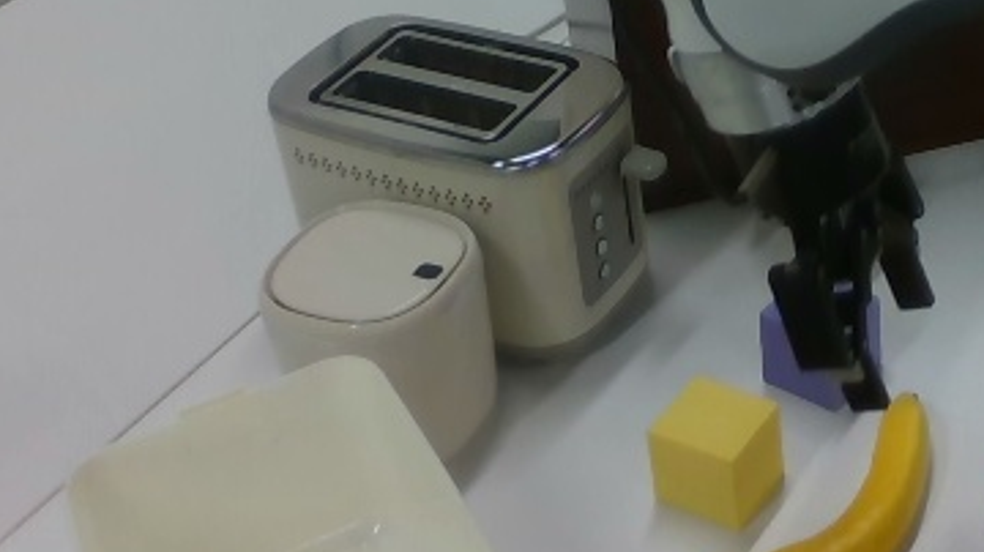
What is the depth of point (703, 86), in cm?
81.9
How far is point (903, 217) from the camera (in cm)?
90.8
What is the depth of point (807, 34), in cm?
66.7
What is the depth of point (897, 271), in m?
0.94
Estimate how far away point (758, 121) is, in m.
0.81
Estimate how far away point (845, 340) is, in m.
0.83
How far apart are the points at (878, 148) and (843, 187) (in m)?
0.03
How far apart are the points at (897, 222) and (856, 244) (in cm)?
5.3
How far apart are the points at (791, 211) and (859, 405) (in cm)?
11.1
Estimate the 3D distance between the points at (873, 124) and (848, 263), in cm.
7.3
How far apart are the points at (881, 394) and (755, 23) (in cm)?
27.7
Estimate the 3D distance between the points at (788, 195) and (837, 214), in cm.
3.3
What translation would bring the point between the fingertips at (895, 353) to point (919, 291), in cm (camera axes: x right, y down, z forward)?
1.8, -3.1, 2.8
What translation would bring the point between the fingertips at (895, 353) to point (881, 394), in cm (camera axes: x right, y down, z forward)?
-1.3, 1.4, -4.7
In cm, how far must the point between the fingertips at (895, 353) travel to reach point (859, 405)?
5.7
